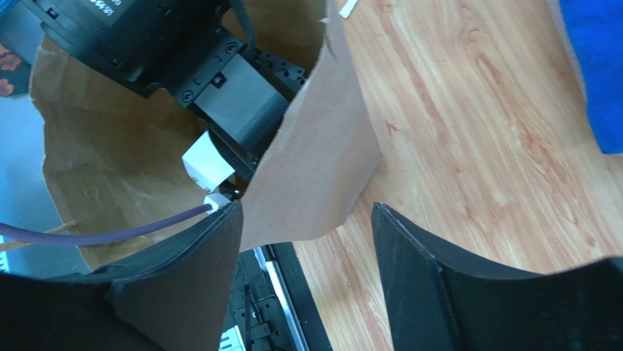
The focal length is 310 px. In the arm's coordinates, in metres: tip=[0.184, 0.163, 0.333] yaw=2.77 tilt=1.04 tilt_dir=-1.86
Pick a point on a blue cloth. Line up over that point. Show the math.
Blue cloth: pixel (591, 16)
Going straight down, the gripper lands at: (339, 219)
Error right in the picture ~ 0.274 m
Error up in the picture ~ 0.206 m
Picture right, in the arm's axes = (cos(yaw), sin(yaw)) = (cos(2.77), sin(2.77)) = (-0.932, 0.363)
Picture up, in the arm's axes = (-sin(yaw), cos(yaw)) = (-0.363, -0.932)
Move = error right * picture right + error up * picture up = 0.274 * (-0.932, 0.363) + 0.206 * (-0.363, -0.932) = (-0.330, -0.093) m
Goal = tip + move = (0.184, 0.163) + (-0.330, -0.093) = (-0.146, 0.070) m
Length of the move = sqrt((-0.330)**2 + (-0.093)**2) = 0.343 m
Lined up already (within 0.02 m)? 0.343 >= 0.02, so no
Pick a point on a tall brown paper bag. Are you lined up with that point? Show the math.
Tall brown paper bag: pixel (119, 135)
Going straight down, the gripper lands at: (339, 219)
Error right in the picture ~ -0.203 m
Error up in the picture ~ 0.080 m
Picture right, in the arm's axes = (cos(yaw), sin(yaw)) = (cos(2.77), sin(2.77)) = (-0.932, 0.363)
Picture up, in the arm's axes = (-sin(yaw), cos(yaw)) = (-0.363, -0.932)
Move = error right * picture right + error up * picture up = -0.203 * (-0.932, 0.363) + 0.080 * (-0.363, -0.932) = (0.160, -0.148) m
Goal = tip + move = (0.184, 0.163) + (0.160, -0.148) = (0.344, 0.015) m
Length of the move = sqrt(0.160**2 + (-0.148)**2) = 0.218 m
Lined up (within 0.02 m)? 0.218 >= 0.02, so no
